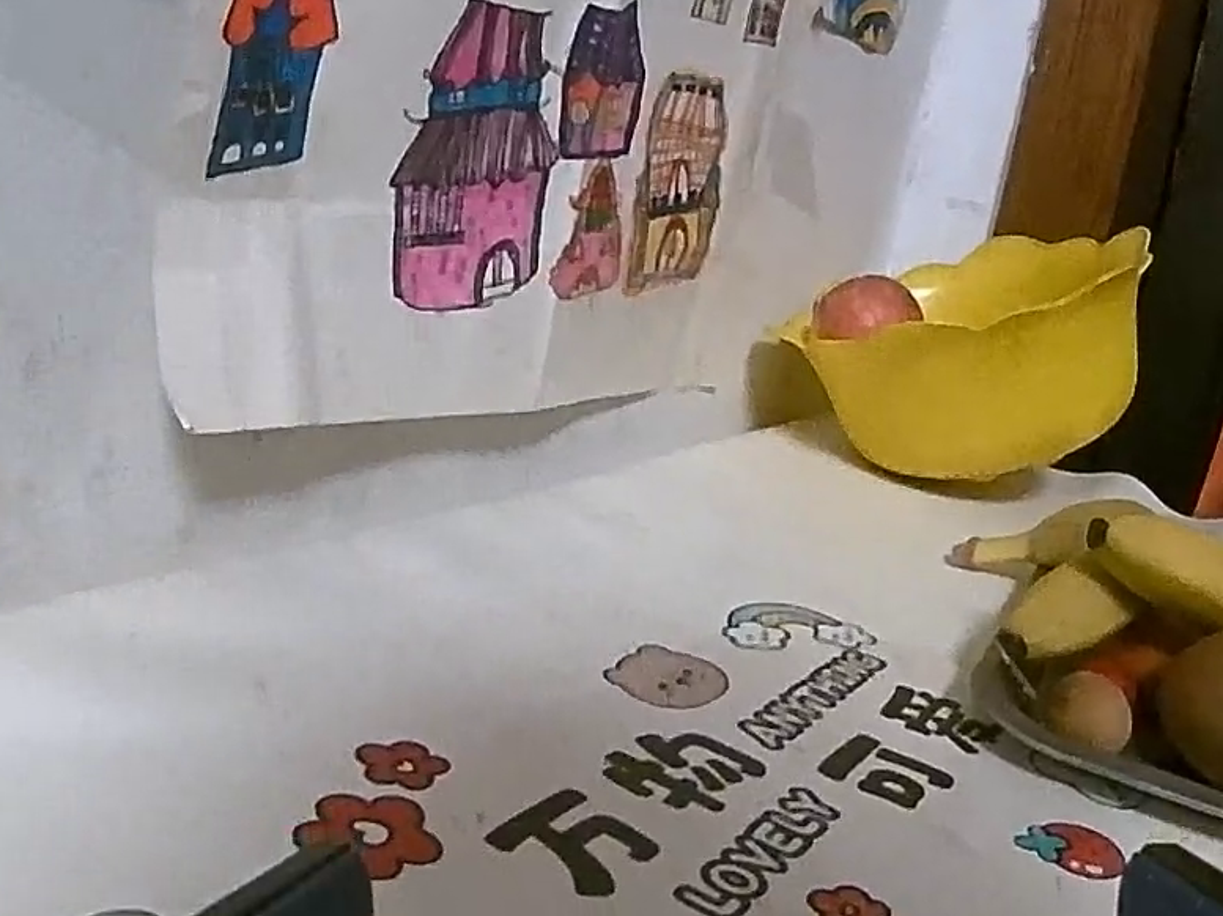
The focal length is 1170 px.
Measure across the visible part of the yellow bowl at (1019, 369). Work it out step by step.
Actual size ≈ 16.4 cm
Edges: (839, 420), (1135, 308)
Apparent size = √((1135 − 839)² + (420 − 308)²) = 316 px
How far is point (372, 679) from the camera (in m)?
0.292
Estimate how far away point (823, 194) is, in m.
0.647
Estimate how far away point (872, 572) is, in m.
0.467
